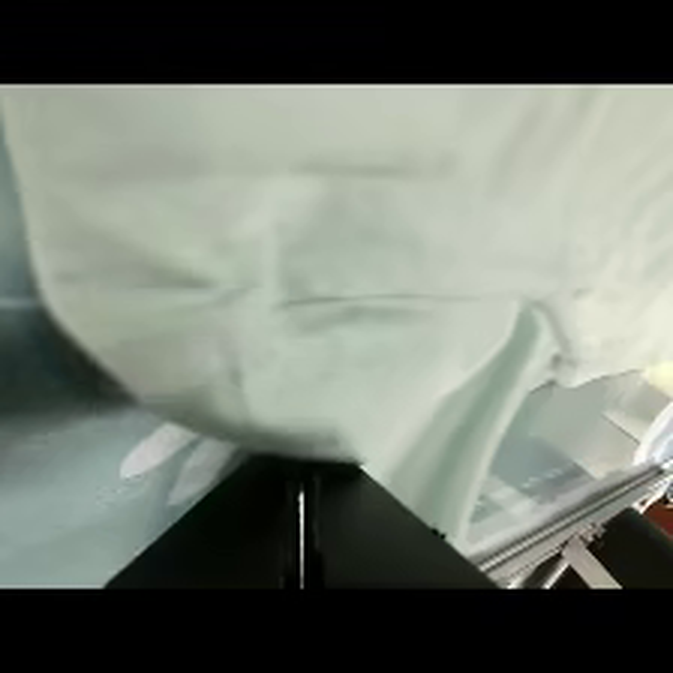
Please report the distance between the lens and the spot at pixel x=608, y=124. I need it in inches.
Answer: Approximately 8.5 inches.
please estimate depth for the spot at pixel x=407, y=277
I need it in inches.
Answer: Around 7.5 inches.
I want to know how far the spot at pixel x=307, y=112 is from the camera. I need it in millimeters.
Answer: Roughly 135 millimeters.
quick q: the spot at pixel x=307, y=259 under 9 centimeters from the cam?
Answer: No.
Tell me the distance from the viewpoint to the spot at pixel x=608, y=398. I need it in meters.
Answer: 0.412 meters.
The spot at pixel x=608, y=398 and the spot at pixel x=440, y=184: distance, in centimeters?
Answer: Roughly 28.1 centimeters.
